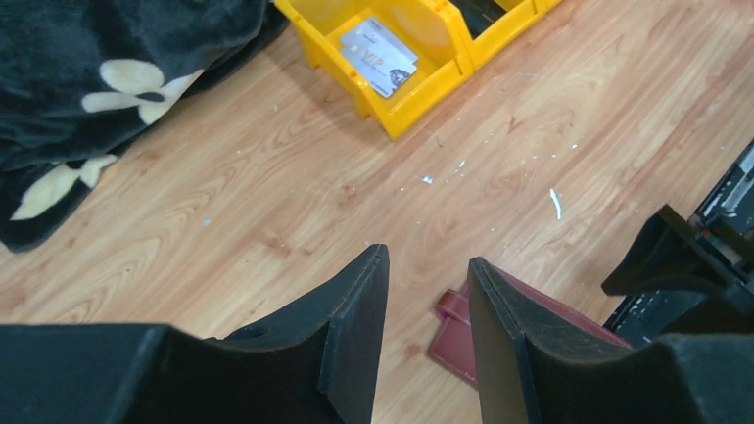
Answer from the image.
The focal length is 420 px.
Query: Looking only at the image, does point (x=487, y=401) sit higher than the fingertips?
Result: No
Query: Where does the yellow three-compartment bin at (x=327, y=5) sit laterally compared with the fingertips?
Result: Left: 0.113 meters
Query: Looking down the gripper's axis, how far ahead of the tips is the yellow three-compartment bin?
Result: 0.392 meters
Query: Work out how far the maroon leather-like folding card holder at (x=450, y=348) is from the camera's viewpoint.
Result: 0.390 meters
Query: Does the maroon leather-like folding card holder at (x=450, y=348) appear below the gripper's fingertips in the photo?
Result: Yes
